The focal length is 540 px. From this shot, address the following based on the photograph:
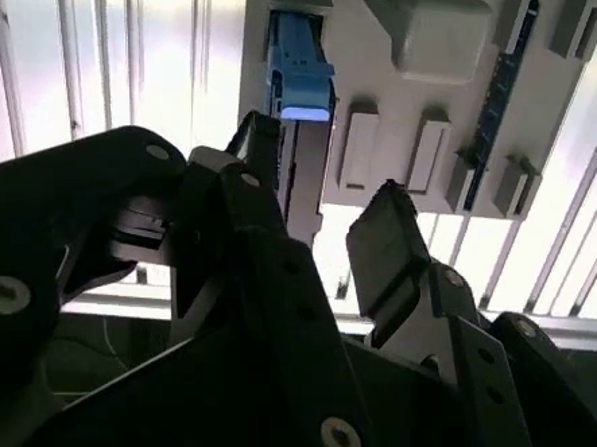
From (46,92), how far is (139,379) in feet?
1.062

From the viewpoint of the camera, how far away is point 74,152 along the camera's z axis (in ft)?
0.307

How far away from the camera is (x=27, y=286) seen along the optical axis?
2.62 inches

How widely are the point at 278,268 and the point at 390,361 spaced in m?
0.025

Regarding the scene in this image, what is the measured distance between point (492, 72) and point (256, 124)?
0.789ft

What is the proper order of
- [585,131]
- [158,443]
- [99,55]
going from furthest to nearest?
[585,131] → [99,55] → [158,443]

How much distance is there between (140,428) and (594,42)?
329 millimetres

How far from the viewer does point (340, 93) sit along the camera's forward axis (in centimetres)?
33.5

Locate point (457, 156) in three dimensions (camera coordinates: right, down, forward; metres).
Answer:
(0.107, -0.045, 0.362)

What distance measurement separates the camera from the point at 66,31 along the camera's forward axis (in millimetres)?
319

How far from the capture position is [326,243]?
410 millimetres

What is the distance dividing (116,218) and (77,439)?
0.049 m

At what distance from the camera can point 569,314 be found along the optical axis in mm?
462

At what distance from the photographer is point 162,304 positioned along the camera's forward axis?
0.438m

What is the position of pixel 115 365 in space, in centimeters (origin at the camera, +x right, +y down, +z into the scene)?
(-54.5, 42.3, 158.8)

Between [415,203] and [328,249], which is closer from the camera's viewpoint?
[415,203]

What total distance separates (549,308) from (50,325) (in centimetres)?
46.4

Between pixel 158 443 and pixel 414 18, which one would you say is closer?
pixel 158 443

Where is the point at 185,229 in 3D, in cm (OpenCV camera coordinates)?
(-2.3, 0.1, 10.7)

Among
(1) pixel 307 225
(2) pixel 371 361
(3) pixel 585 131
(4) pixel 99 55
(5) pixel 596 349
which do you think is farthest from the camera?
(5) pixel 596 349

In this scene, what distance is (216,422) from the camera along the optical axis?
6.8 centimetres

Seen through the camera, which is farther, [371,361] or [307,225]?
[307,225]

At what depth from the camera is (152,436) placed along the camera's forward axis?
0.063m
